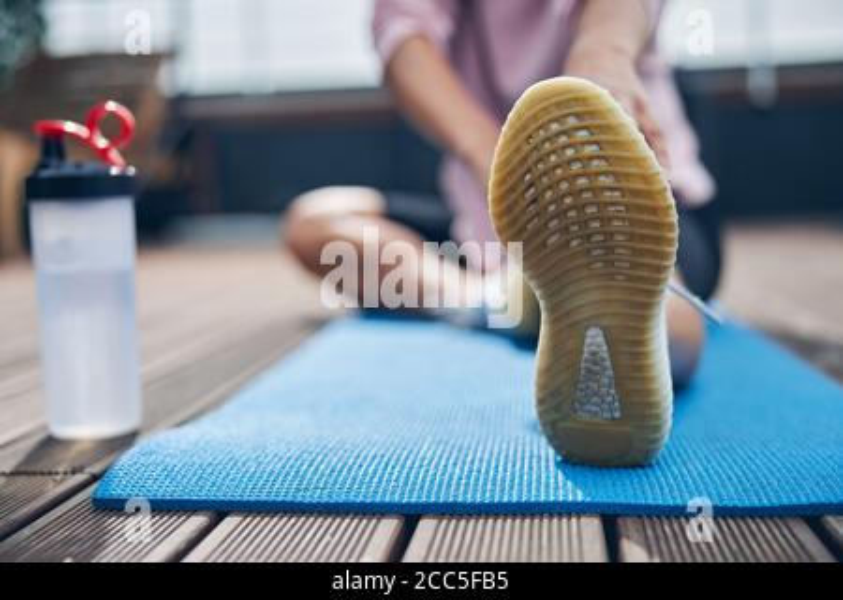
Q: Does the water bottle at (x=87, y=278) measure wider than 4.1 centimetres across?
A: yep
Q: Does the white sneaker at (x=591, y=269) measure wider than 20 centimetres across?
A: nope
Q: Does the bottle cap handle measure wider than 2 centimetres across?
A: yep
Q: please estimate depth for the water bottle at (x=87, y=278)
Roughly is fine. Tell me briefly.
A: 126 centimetres.
